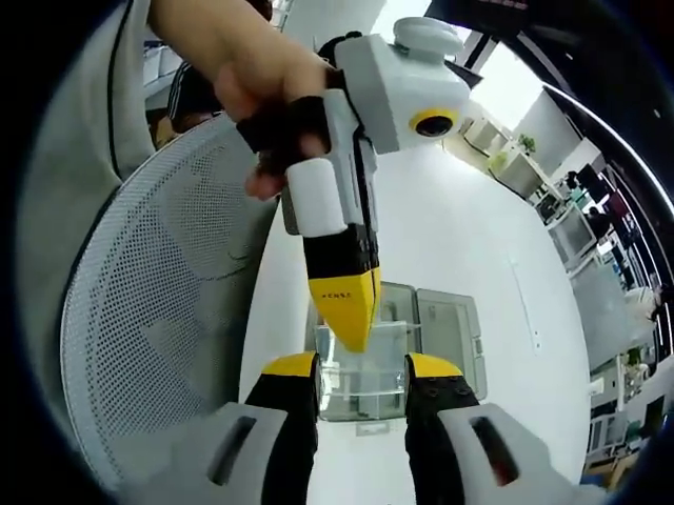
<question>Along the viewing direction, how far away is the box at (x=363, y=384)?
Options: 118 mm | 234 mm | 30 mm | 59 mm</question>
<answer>118 mm</answer>
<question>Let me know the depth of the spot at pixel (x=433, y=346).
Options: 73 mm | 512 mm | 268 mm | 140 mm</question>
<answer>268 mm</answer>
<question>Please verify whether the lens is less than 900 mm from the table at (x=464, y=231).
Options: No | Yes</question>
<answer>Yes</answer>
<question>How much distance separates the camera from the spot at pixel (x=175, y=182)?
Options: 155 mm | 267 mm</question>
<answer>155 mm</answer>
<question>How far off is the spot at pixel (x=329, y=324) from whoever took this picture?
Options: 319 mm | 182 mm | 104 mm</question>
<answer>104 mm</answer>
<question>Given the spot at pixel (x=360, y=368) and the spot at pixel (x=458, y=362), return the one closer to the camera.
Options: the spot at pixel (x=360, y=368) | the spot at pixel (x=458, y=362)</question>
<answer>the spot at pixel (x=360, y=368)</answer>
